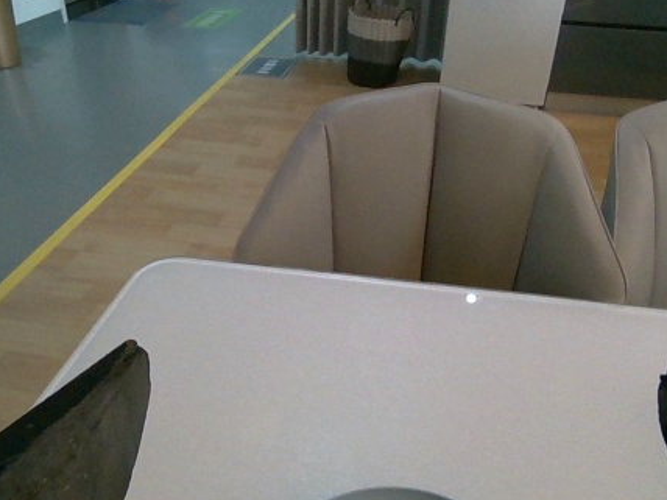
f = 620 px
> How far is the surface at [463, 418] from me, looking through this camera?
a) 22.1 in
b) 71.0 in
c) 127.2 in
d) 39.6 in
a)
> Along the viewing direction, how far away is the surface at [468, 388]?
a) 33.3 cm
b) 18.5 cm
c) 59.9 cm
c)
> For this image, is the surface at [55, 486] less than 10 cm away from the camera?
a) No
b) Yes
b)
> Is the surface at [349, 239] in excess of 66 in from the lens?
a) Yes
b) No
b)
